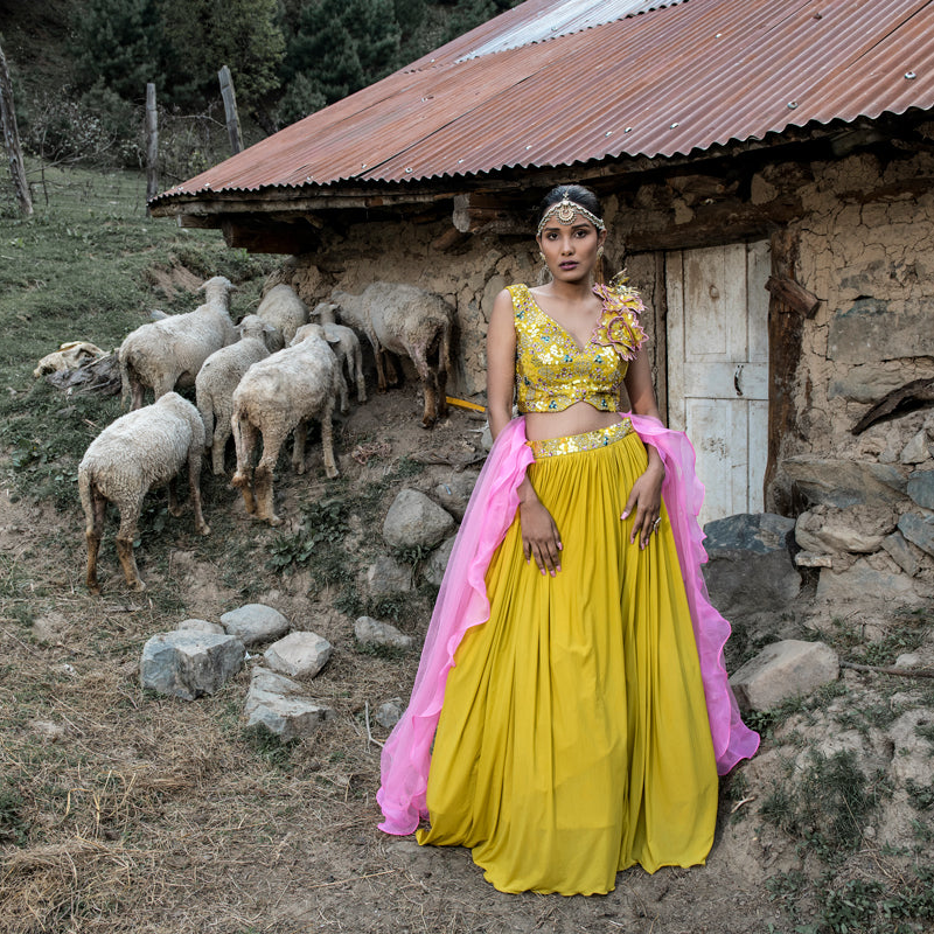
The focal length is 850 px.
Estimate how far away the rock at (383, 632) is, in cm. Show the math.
Endpoints: (354, 632), (412, 639)
True span ≈ 35.3 cm
Apparent span = √((412 − 354)² + (639 − 632)²) = 58 px
Depth = focal length × true span / apparent span = 850 × 35.3 / 58 = 517.3 cm
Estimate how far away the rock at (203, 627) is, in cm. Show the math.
Endpoints: (176, 625), (224, 630)
True span ≈ 28.2 cm
Apparent span = √((224 − 176)² + (630 − 625)²) = 48 px
Depth = focal length × true span / apparent span = 850 × 28.2 / 48 = 499.4 cm
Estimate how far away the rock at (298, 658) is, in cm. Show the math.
Endpoints: (263, 655), (331, 655)
True span ≈ 38.3 cm
Apparent span = 331 − 263 = 68 px
Depth = focal length × true span / apparent span = 850 × 38.3 / 68 = 478.7 cm
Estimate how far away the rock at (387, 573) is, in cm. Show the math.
Endpoints: (366, 575), (413, 575)
True span ≈ 29.3 cm
Apparent span = 413 − 366 = 47 px
Depth = focal length × true span / apparent span = 850 × 29.3 / 47 = 529.9 cm
